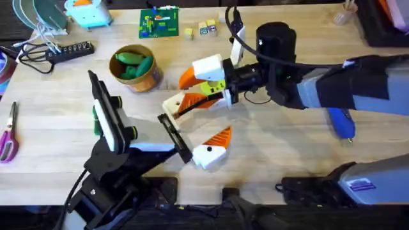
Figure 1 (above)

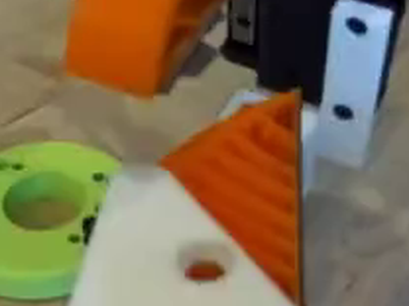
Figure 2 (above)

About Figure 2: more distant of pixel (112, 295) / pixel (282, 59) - pixel (282, 59)
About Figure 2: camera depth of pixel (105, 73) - 13.7 centimeters
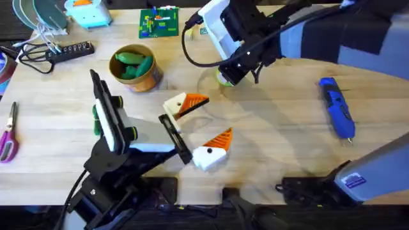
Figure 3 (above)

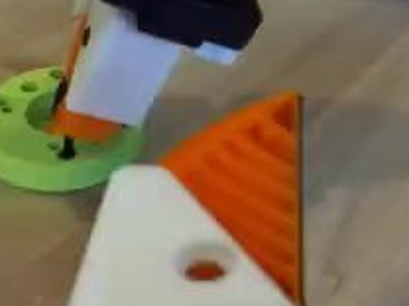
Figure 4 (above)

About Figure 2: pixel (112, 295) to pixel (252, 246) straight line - 2.2 centimeters
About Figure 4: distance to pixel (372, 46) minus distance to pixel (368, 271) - 15.4 centimeters
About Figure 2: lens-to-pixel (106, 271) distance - 10.8 centimeters
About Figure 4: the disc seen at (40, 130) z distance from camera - 38.3 centimeters
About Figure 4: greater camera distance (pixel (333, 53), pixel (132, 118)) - pixel (333, 53)
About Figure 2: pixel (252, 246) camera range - 11.0 centimeters
